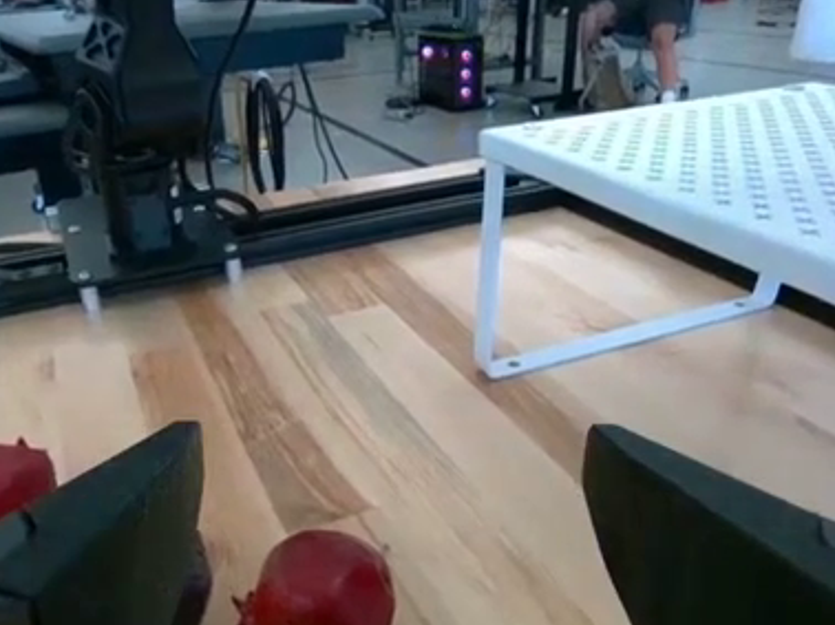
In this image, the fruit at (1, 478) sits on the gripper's left.
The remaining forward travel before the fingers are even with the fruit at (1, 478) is 0.15 metres.
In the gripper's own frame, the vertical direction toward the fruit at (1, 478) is down.
